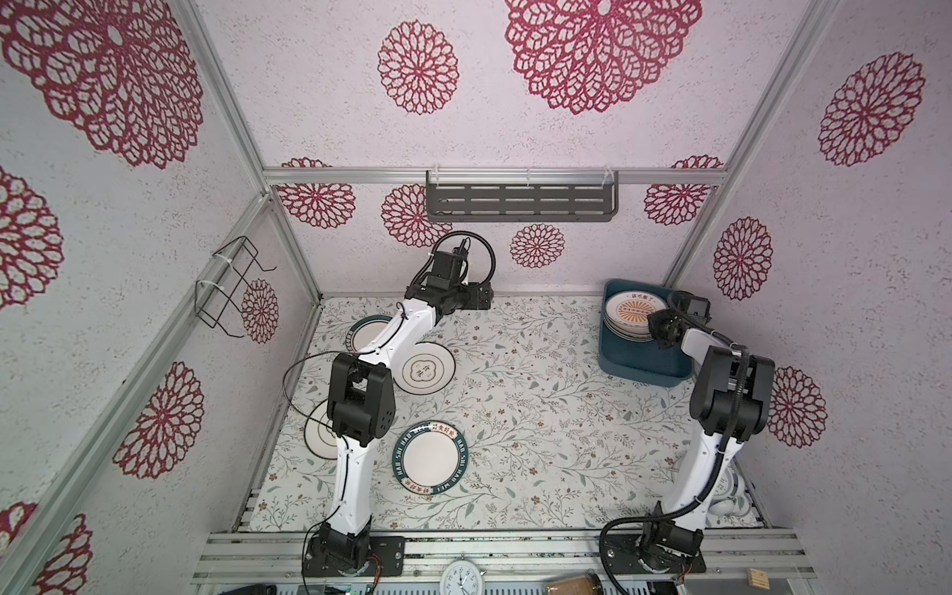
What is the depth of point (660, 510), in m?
0.68
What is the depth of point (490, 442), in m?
0.92
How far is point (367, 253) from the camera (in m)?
1.15
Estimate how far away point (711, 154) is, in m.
0.94
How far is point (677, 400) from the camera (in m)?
0.99
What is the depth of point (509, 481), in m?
0.86
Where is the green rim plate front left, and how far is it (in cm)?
(429, 468), 86.8 cm
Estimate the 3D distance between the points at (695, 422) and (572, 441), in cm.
34.3
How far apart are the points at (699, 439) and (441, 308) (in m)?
0.50
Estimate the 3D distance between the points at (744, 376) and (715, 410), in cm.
9.3
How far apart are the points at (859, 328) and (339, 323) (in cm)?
122.3
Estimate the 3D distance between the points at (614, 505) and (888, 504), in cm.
44.2
